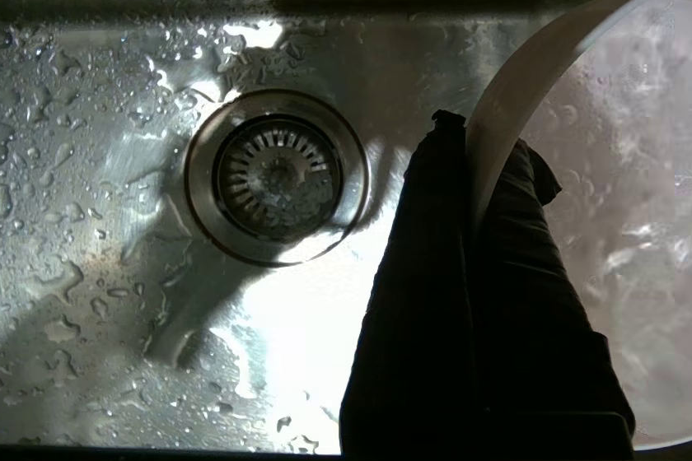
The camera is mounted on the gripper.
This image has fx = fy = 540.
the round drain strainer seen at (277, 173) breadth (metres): 0.11
